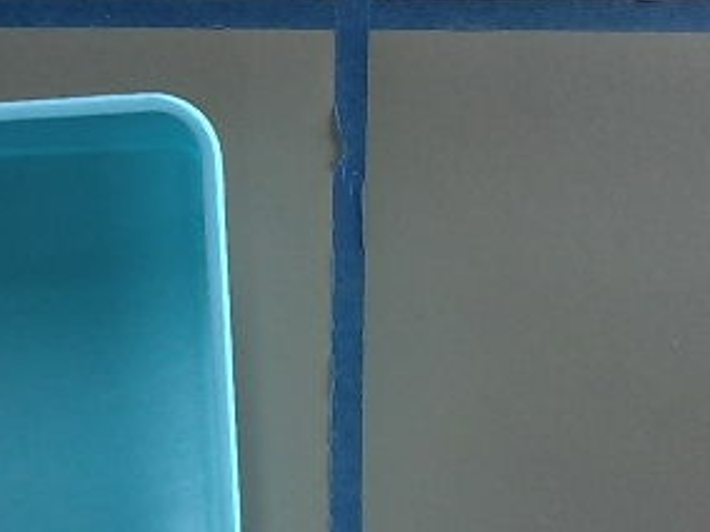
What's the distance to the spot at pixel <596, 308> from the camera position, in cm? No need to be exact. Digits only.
37
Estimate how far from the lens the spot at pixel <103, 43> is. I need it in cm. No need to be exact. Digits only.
35
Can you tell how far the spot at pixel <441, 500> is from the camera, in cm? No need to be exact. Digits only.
37
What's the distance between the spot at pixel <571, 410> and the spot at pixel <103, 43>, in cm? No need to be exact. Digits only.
19
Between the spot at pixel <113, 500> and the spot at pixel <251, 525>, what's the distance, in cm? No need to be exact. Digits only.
4
